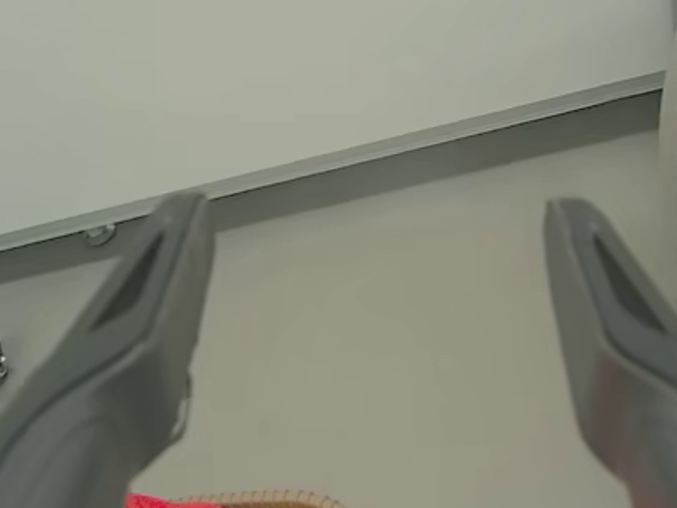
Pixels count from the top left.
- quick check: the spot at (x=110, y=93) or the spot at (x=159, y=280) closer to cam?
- the spot at (x=159, y=280)
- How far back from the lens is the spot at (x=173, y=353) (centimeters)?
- about 9.1 centimetres
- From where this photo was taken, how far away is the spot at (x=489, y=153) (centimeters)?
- about 88.0 centimetres
